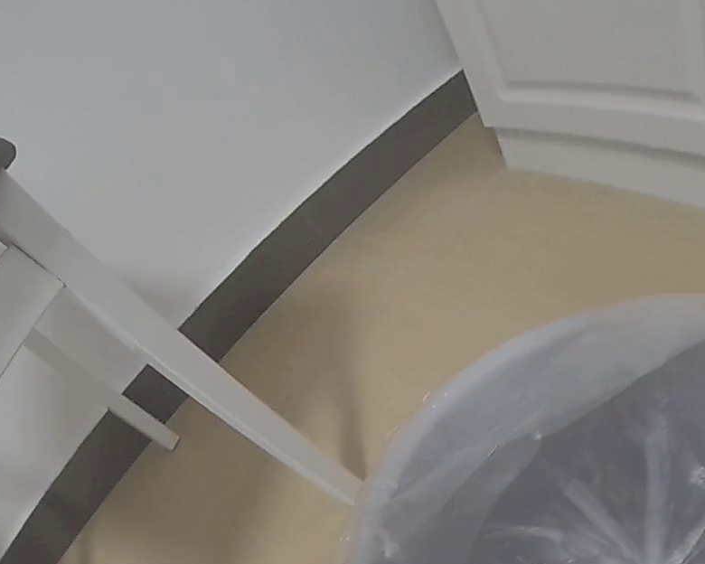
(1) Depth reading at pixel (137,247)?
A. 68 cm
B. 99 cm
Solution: A
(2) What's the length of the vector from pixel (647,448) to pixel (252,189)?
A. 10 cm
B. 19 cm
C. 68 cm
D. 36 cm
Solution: C
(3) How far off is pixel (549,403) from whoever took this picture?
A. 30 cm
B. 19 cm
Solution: B
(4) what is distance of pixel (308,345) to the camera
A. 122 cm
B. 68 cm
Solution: B
